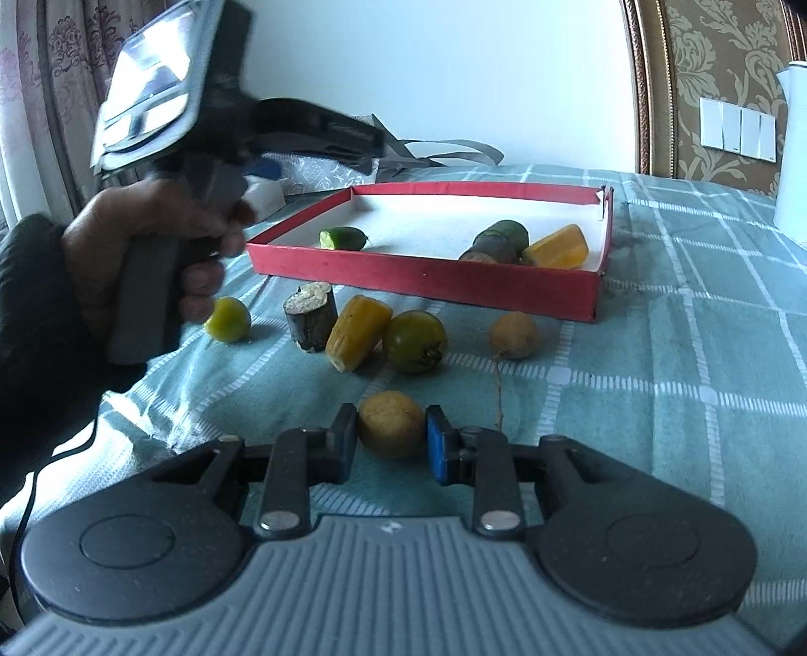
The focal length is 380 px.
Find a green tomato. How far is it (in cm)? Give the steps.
Location: (416, 340)
Endpoints: (382, 341), (447, 341)
Apparent size = 447 - 382 = 65 px
Actual size ≈ 3.4 cm
Distance = focal length * actual size / apparent size = 380 * 3.4 / 65 = 19.9 cm
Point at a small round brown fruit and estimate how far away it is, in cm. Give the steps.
Location: (514, 335)
Endpoints: (492, 348), (536, 325)
Apparent size = sqrt((536 - 492)^2 + (348 - 325)^2) = 50 px
Actual size ≈ 2.7 cm
Distance = focal length * actual size / apparent size = 380 * 2.7 / 50 = 20.5 cm
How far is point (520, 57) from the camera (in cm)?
57.4
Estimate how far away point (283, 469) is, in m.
0.073
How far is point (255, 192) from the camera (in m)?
0.524
